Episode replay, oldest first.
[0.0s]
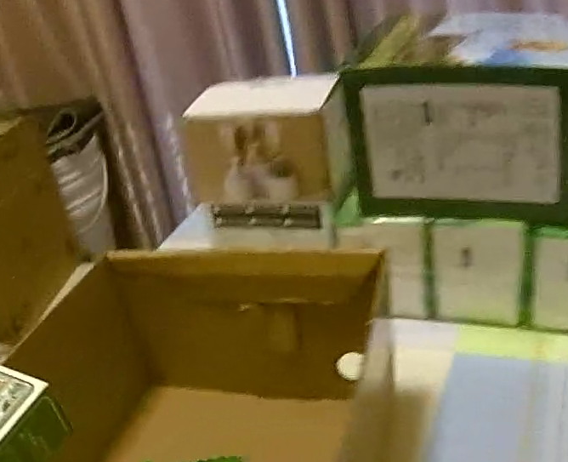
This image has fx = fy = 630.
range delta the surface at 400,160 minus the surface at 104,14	-1.070 meters
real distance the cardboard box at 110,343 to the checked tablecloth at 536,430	0.327 meters
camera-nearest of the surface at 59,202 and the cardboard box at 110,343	the cardboard box at 110,343
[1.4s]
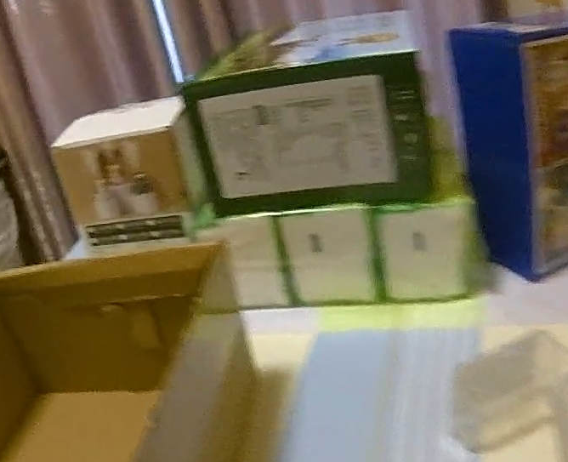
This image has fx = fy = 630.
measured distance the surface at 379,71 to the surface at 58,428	0.395 meters
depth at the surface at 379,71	0.499 meters
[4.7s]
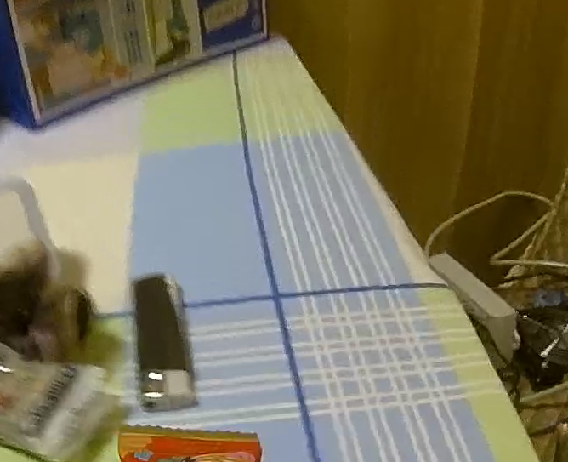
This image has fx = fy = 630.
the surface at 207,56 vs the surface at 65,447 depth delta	0.381 meters
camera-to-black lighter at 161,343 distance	0.283 meters
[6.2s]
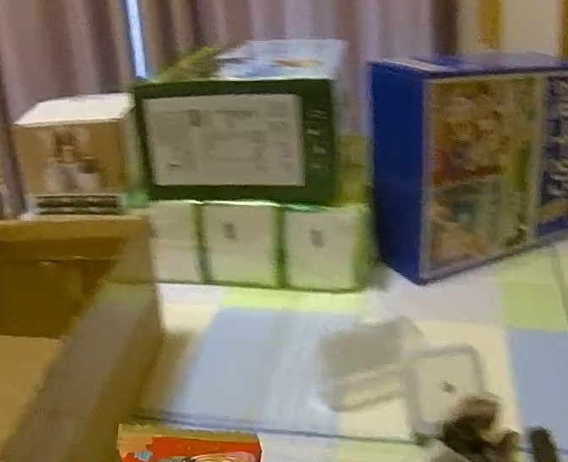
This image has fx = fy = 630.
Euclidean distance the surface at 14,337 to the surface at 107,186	0.201 meters
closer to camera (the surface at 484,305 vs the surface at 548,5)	the surface at 484,305
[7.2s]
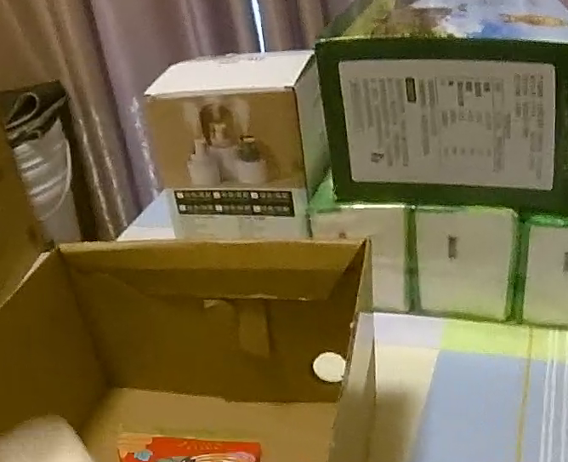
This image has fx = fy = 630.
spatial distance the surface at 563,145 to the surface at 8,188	1.231 meters
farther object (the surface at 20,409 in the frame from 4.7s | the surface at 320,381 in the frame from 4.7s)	the surface at 320,381 in the frame from 4.7s
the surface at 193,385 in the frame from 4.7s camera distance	0.270 meters
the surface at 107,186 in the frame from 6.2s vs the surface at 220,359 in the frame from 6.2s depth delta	0.133 meters
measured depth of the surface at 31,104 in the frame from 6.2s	1.726 meters
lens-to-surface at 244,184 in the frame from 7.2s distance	0.546 meters
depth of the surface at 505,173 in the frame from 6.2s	0.690 meters
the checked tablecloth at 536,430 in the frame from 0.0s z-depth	0.421 meters
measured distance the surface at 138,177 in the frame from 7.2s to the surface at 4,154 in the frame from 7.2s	0.456 meters
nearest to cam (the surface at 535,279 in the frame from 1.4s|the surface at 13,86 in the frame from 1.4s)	the surface at 535,279 in the frame from 1.4s
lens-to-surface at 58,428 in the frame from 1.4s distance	0.491 meters
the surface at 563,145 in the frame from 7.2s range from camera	0.422 meters
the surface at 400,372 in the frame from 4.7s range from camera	0.280 meters
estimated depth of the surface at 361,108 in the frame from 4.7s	0.785 meters
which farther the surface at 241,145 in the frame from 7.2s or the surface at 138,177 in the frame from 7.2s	the surface at 138,177 in the frame from 7.2s
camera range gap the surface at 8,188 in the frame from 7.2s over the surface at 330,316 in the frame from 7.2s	0.951 meters
